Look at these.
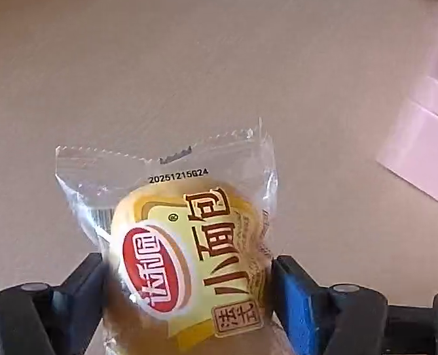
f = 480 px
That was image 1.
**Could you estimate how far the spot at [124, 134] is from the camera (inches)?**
The camera is 10.2 inches from the spot at [124, 134].

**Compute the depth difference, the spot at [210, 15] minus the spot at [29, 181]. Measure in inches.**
Around 3.7 inches deeper.

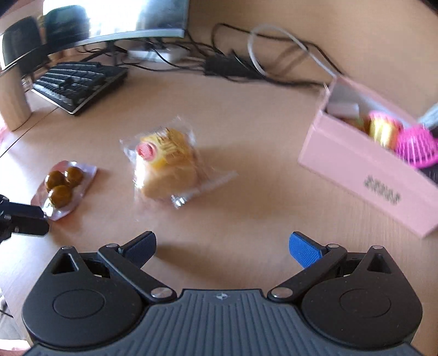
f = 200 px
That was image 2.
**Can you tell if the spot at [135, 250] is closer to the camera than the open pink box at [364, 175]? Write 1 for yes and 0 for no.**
1

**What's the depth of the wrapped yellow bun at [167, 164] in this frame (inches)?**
I'd estimate 6.2 inches.

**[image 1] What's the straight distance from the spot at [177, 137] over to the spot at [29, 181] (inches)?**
Straight line: 3.2 inches.

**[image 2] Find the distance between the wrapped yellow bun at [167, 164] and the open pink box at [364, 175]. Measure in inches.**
~7.4 inches

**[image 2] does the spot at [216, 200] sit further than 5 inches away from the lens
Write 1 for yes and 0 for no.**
1

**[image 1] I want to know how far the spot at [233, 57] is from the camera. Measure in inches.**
Close to 12.1 inches.

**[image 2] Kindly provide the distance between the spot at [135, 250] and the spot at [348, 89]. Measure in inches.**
Close to 14.5 inches.

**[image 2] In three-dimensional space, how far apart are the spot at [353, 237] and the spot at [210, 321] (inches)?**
~6.8 inches

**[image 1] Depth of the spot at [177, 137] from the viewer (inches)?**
Its depth is about 10.4 inches.

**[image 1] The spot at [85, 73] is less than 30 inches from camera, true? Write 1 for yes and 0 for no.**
1

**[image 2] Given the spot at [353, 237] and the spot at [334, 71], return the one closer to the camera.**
It's the spot at [353, 237].

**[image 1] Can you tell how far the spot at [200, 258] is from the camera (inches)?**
Estimated at 4.5 inches.

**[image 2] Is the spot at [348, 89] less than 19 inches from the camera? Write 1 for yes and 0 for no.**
1

